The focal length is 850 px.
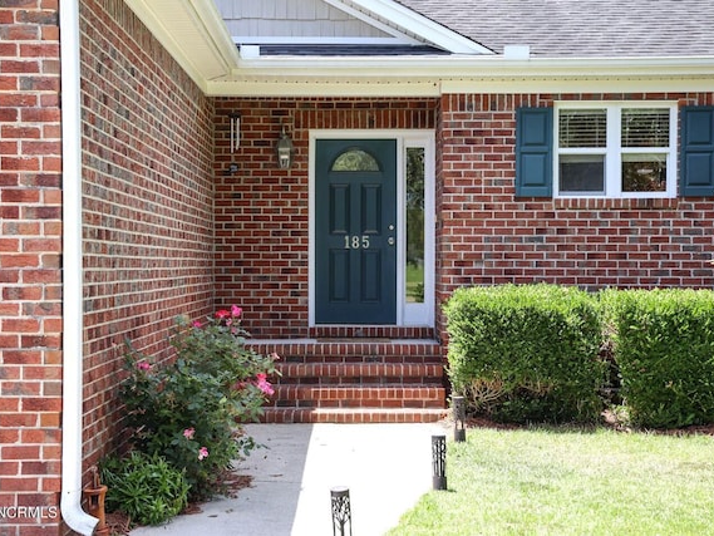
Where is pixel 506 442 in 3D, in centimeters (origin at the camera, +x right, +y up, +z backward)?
(132, -154, -752)

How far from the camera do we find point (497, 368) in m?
8.18

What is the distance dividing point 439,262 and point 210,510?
4809 millimetres

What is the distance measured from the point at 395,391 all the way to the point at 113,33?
15.4 feet

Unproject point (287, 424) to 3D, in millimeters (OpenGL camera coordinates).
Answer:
(-696, -1582, -8579)

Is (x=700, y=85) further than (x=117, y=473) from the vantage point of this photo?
Yes

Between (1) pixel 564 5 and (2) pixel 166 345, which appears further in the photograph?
(1) pixel 564 5

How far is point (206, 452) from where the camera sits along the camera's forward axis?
18.0 feet

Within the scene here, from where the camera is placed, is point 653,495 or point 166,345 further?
point 166,345

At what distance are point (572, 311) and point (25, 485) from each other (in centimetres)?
533

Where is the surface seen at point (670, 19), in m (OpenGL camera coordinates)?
(3.83, 3.03, -10.44)

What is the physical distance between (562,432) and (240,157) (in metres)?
4.87

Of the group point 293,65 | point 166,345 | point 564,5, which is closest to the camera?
point 166,345

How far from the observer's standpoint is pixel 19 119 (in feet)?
15.2

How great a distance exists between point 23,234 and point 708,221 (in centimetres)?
746

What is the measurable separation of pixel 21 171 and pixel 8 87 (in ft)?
1.53

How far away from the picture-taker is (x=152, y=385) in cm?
570

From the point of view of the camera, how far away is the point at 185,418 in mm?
5663

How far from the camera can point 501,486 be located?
6.00 m

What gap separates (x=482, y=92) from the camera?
9344 mm

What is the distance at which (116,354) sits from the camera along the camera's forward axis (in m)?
5.72

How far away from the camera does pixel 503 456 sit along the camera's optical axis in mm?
6971

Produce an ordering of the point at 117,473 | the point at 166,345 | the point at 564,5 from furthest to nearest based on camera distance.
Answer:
the point at 564,5 → the point at 166,345 → the point at 117,473
